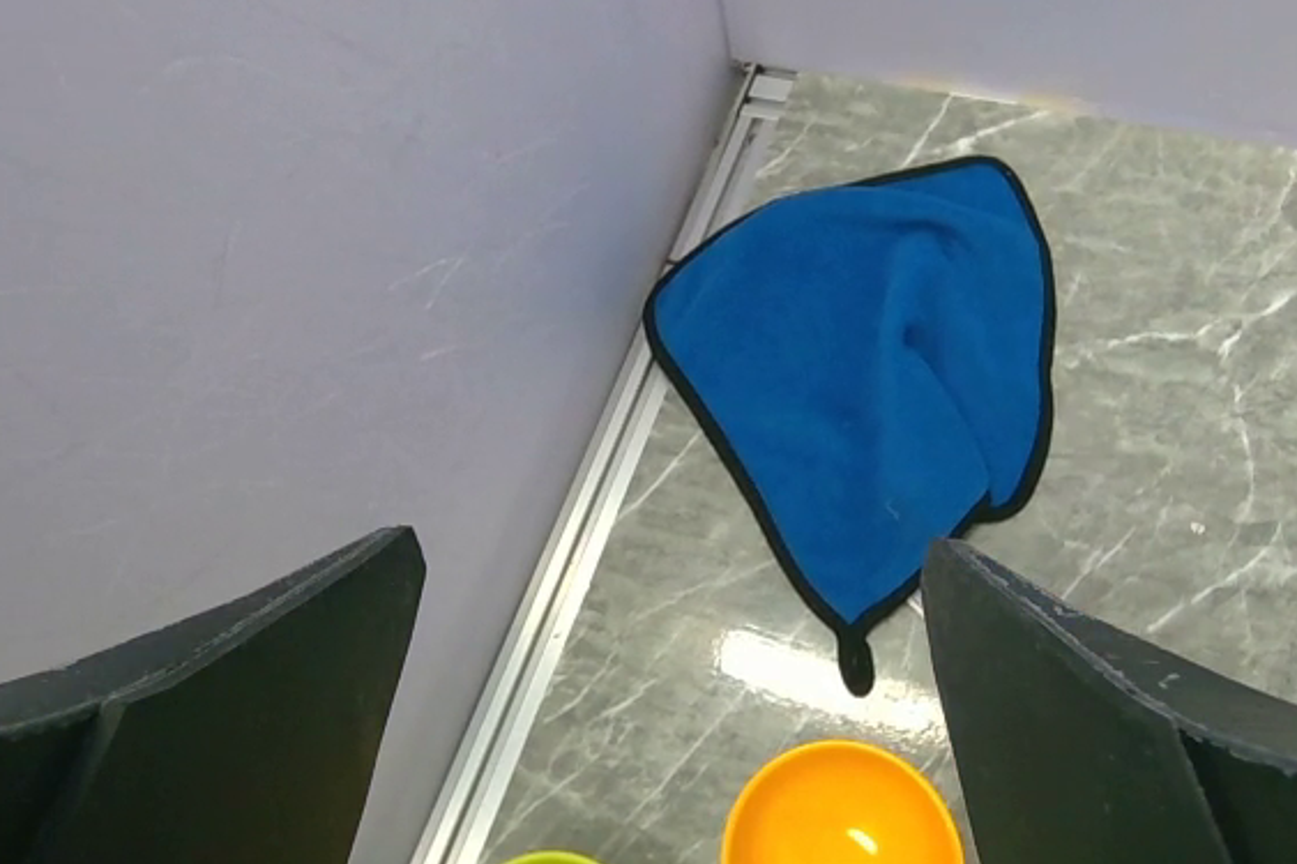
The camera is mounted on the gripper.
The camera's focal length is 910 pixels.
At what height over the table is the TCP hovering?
37.9 centimetres.
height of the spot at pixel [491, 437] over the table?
9.0 centimetres.
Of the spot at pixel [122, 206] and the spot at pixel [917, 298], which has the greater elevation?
The spot at pixel [122, 206].
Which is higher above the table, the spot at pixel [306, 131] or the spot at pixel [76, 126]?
The spot at pixel [76, 126].
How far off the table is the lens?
52.0 centimetres.
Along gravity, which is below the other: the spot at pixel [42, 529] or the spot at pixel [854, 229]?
The spot at pixel [854, 229].
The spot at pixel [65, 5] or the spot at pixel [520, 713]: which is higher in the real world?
The spot at pixel [65, 5].
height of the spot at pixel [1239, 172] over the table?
0.0 centimetres.
